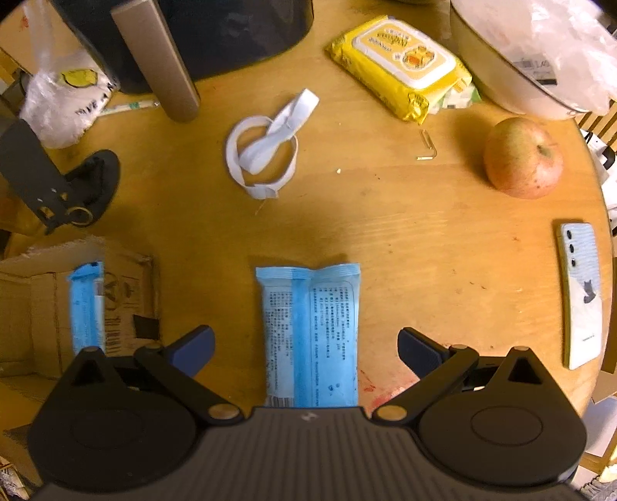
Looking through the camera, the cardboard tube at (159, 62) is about 14.9 cm away.
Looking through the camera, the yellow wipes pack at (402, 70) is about 20.0 cm away.
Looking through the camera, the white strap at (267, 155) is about 21.8 cm away.
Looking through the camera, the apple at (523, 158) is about 16.4 cm away.
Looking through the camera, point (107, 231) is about 23.4 cm away.
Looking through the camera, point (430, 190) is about 22.5 cm away.
